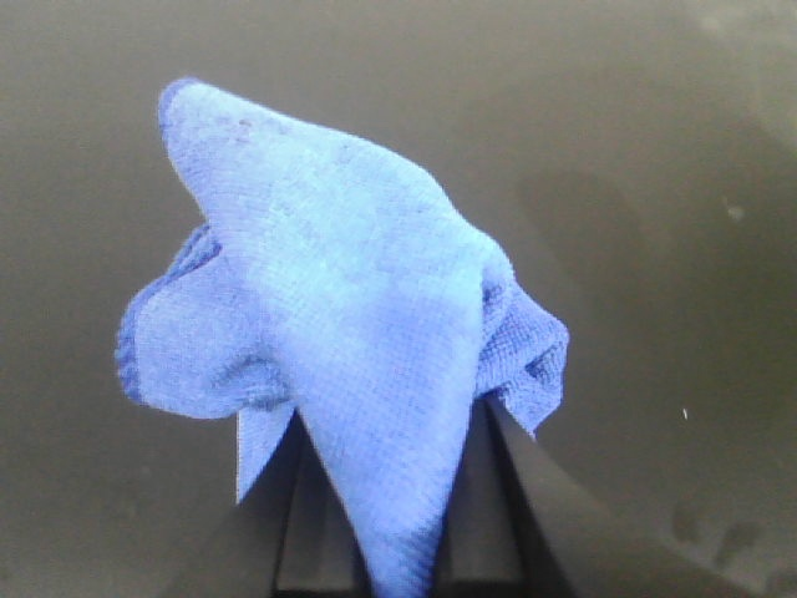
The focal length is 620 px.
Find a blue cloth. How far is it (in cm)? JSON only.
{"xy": [336, 310], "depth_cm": 10.5}
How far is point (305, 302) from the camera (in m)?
0.105
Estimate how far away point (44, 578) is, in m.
0.282
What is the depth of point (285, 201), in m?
0.113
